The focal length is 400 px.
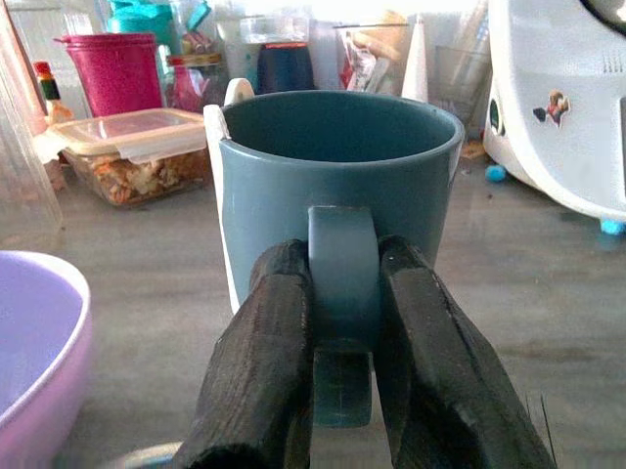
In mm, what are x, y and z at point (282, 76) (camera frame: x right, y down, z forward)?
(-42, -202, 528)

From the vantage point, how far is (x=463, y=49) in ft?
1.601

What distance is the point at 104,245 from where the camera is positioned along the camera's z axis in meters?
0.313

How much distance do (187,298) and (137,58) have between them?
1.181 feet

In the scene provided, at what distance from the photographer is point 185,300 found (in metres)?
0.243

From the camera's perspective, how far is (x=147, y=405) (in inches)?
6.85

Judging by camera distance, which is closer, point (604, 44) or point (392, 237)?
point (392, 237)

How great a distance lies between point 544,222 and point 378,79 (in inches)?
10.77

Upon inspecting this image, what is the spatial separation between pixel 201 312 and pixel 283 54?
1.302 ft

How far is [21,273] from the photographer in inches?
6.76

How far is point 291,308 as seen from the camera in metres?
0.066

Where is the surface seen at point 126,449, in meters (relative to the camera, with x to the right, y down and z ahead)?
(-0.073, 0.087, 0.154)

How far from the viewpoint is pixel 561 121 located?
296 millimetres

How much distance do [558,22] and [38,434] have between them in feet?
1.347

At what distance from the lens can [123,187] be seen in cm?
36.1

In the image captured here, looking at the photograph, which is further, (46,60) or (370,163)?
(46,60)

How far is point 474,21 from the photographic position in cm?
47.5

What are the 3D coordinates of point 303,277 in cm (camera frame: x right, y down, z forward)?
(-0.2, 0.9, 7.6)

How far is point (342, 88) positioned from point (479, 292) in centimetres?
37.3

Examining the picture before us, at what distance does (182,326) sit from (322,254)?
167 millimetres

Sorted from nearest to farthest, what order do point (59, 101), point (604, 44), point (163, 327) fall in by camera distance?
point (163, 327) → point (604, 44) → point (59, 101)

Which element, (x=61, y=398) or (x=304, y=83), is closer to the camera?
(x=61, y=398)

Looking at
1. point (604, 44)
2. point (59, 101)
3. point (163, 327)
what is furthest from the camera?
point (59, 101)
